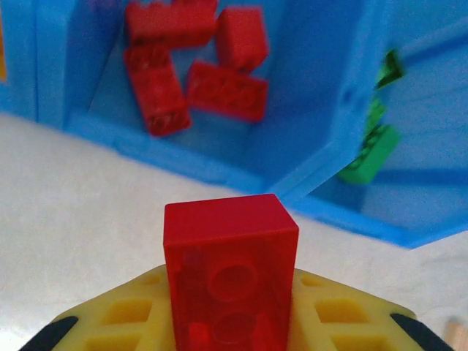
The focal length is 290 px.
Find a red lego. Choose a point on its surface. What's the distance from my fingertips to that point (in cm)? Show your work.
Where the fingertips would meet: at (232, 285), depth ≈ 9.3 cm
Red lego: at (229, 248), depth ≈ 6.6 cm
Ahead = object depth − fingertip depth = 6.6 − 9.3 = -2.7 cm
Right of the fingertips ≈ -0.1 cm
Down from the fingertips ≈ -1.9 cm
Distance = √(ahead² + right² + down²) = √((-2.7)² + (-0.1)² + (-1.9)²) = 3.3 cm
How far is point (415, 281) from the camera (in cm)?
34.4
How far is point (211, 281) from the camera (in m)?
0.07
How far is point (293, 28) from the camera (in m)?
0.25
